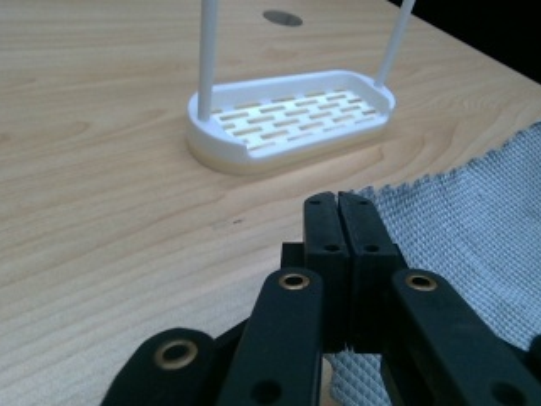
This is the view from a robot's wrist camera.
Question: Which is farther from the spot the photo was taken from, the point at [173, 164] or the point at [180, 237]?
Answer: the point at [173, 164]

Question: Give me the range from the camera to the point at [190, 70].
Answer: roughly 31.5 centimeters

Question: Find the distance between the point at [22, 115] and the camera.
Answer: roughly 24.0 centimeters

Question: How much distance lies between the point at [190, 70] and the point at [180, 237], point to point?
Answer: roughly 18.0 centimeters

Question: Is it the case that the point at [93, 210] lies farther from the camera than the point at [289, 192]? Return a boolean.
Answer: false

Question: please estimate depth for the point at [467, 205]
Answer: roughly 21.0 centimeters

